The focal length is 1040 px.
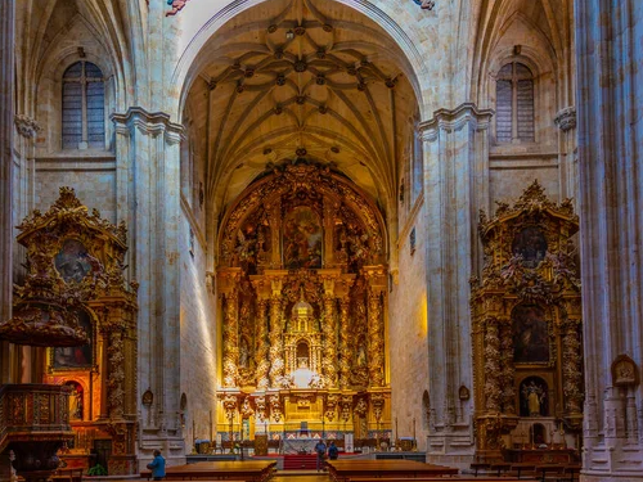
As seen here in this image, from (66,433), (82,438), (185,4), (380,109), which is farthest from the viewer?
(380,109)

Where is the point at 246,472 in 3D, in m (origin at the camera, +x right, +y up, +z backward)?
(-1.59, -4.91, -22.03)

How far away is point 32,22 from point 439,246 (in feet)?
44.0

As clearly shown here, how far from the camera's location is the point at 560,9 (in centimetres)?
2998

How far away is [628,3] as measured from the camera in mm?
16952

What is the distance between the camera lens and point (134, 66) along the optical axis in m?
30.3

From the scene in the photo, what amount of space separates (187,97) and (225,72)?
3415mm

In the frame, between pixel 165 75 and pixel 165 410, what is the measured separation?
397 inches

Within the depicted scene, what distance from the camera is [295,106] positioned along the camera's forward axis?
43660mm

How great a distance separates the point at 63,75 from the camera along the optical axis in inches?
1211

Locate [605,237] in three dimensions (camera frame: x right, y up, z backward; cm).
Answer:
(455, 6, -1682)

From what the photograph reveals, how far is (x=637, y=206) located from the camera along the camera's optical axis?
54.3 feet

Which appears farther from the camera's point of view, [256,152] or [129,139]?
[256,152]

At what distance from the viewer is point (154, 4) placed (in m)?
31.4

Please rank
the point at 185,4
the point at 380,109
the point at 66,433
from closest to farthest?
the point at 66,433 → the point at 185,4 → the point at 380,109

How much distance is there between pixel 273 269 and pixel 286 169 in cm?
469

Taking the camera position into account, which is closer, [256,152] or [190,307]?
[190,307]

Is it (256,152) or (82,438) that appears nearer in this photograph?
(82,438)

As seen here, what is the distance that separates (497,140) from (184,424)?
13609 millimetres

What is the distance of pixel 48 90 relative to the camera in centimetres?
3019

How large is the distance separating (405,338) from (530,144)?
11.4 meters

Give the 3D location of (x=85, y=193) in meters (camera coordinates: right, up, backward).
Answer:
(-6.80, 1.37, -29.85)

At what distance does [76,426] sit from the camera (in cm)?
2743
